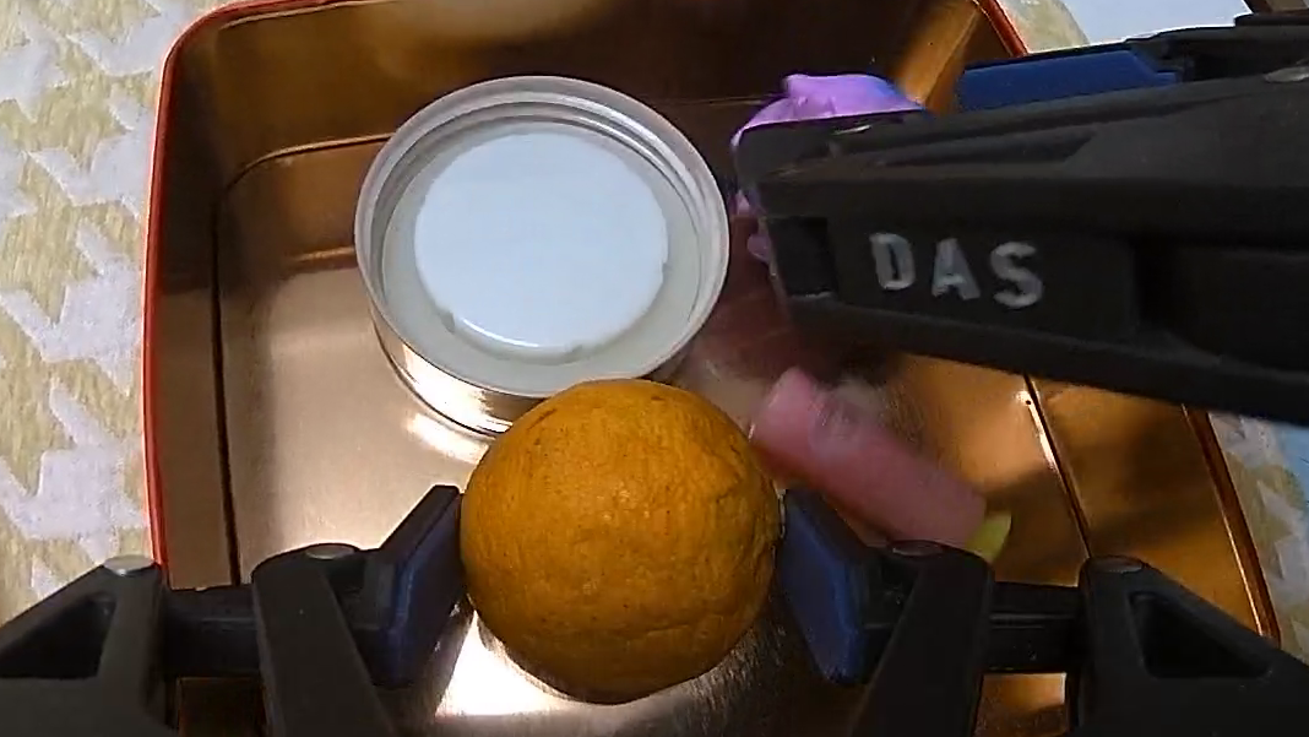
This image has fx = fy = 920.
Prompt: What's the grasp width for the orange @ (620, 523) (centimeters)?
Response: About 4.9 centimeters.

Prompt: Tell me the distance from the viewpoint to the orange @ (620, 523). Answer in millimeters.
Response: About 126 millimeters from the camera.

